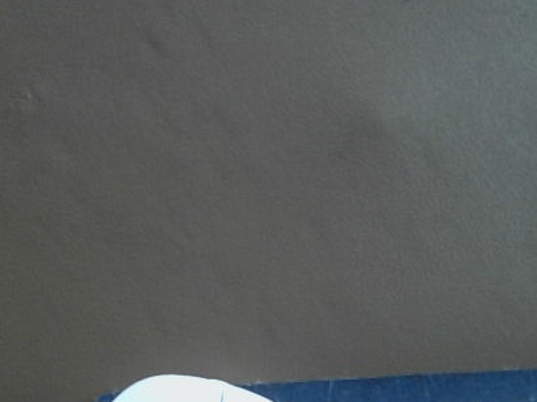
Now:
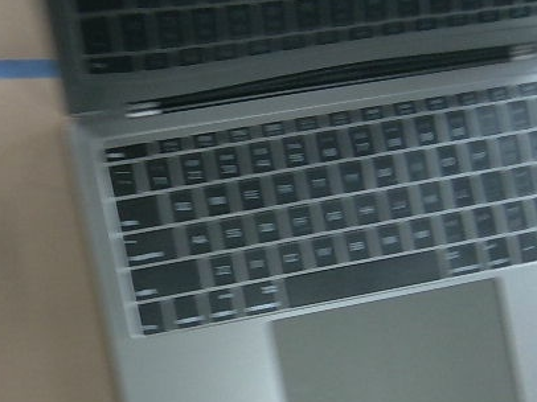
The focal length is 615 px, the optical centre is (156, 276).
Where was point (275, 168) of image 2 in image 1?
out of view
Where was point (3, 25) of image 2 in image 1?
out of view
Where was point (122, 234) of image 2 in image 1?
out of view
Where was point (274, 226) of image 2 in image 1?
out of view
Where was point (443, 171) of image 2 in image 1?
out of view
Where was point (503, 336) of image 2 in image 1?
out of view
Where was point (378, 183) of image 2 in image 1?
out of view
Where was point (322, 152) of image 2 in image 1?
out of view
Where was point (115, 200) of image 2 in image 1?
out of view
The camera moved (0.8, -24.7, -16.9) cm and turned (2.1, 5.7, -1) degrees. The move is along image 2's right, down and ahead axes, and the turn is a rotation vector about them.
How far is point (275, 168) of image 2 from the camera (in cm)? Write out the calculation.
In image 1: out of view, so can't triangulate
Depth: about 32.8 cm
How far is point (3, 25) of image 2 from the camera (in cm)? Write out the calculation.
In image 1: out of view, so can't triangulate
Depth: about 31.4 cm
